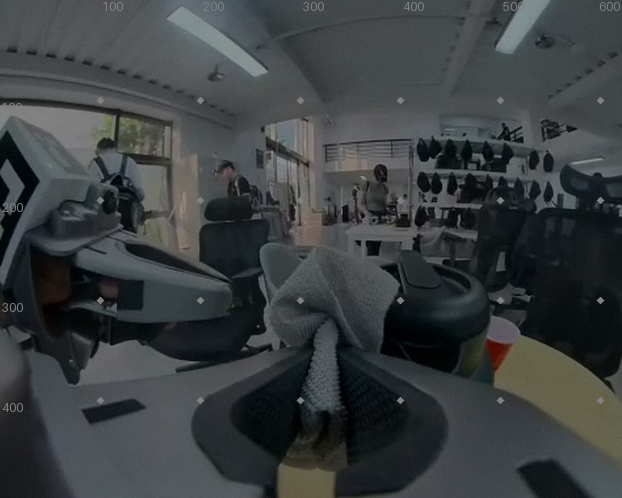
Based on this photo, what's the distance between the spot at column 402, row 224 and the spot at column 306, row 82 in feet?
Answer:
7.5
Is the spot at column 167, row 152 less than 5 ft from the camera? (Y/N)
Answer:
N
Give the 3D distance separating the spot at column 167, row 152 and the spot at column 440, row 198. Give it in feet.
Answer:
13.9
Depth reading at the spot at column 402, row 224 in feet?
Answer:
6.3
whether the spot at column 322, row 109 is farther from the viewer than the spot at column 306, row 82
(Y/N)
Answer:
Y
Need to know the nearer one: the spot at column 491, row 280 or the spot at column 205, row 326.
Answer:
spot at column 205, row 326
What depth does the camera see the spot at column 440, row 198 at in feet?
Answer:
7.3
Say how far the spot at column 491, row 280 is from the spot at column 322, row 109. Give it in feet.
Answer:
11.3
